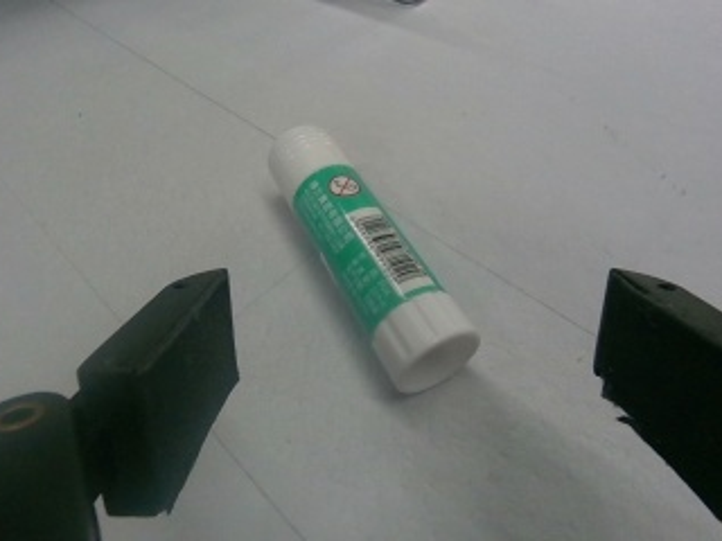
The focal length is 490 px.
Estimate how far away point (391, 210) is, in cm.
17.9
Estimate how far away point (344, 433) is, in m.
0.132
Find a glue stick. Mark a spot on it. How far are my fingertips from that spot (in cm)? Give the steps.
Where the fingertips would meet: at (410, 298), depth ~ 11.2 cm
Glue stick: at (423, 336), depth ~ 12.0 cm
Forward = object depth - fingertip depth = 12.0 - 11.2 = 0.8 cm
Right of the fingertips ~ 0.4 cm
Down from the fingertips ~ 1.0 cm
Total distance = sqrt(forward**2 + right**2 + down**2) = sqrt(0.8**2 + 0.4**2 + 1.0**2) = 1.3 cm
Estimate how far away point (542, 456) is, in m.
0.124
